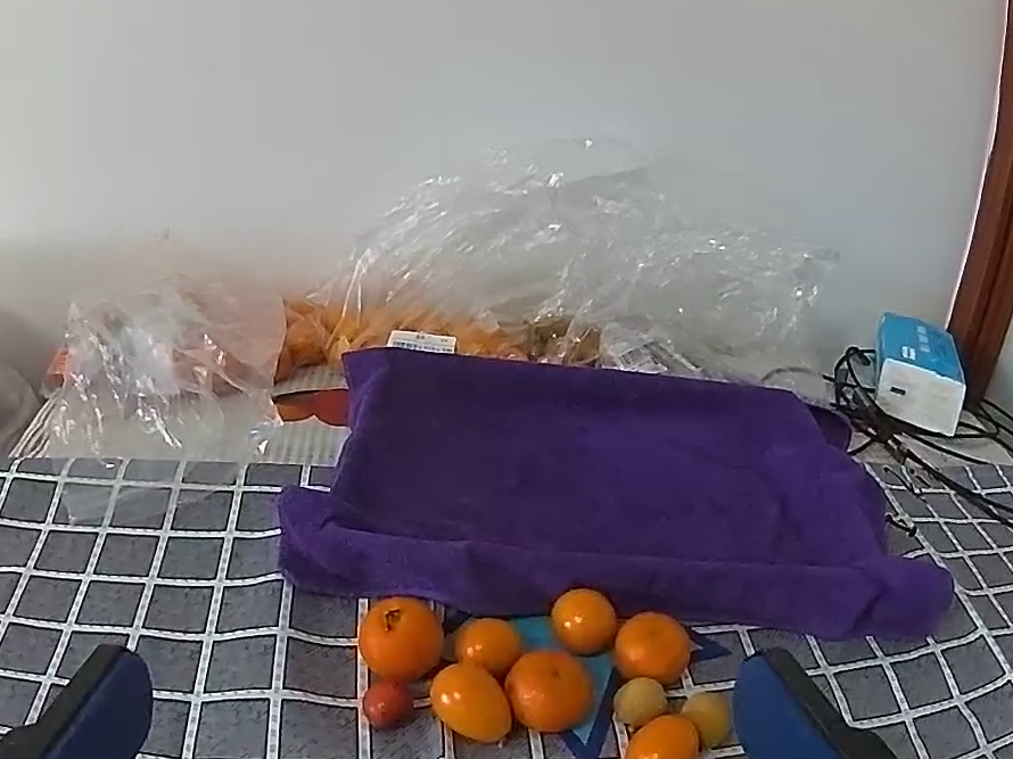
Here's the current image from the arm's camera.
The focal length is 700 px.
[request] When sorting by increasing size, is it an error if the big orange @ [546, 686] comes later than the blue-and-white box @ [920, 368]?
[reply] yes
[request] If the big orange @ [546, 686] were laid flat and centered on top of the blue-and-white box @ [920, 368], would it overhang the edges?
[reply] no
